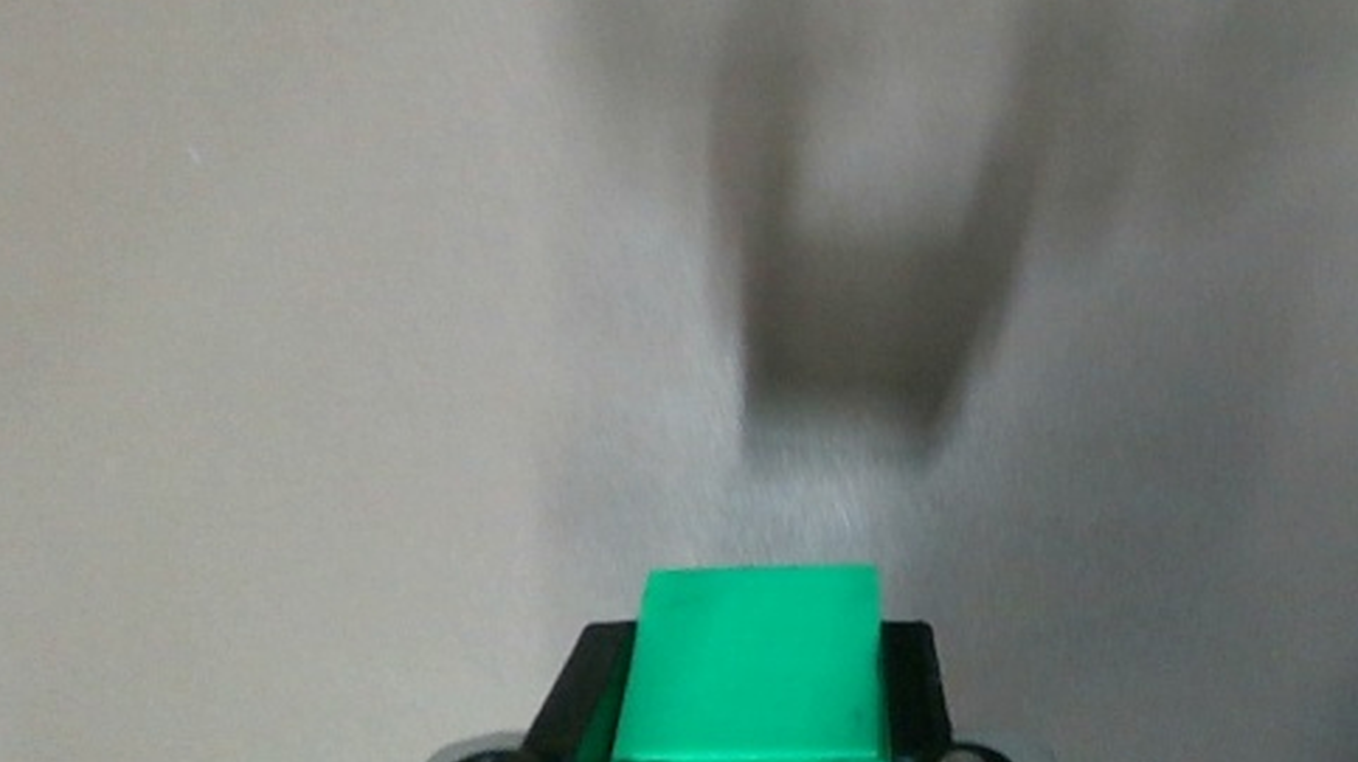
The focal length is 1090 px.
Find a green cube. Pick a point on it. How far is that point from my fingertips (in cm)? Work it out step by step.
Where the fingertips would meet: at (756, 678), depth ≈ 16.4 cm
Green cube: at (749, 743), depth ≈ 13.1 cm
Forward = object depth − fingertip depth = 13.1 − 16.4 = -3.3 cm
Right of the fingertips ≈ 0.1 cm
Down from the fingertips ≈ -0.4 cm
Distance = √(forward² + right² + down²) = √((-3.3)² + 0.1² + (-0.4)²) = 3.3 cm
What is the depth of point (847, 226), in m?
0.19
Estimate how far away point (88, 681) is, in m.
0.25
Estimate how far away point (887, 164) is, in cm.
18.6
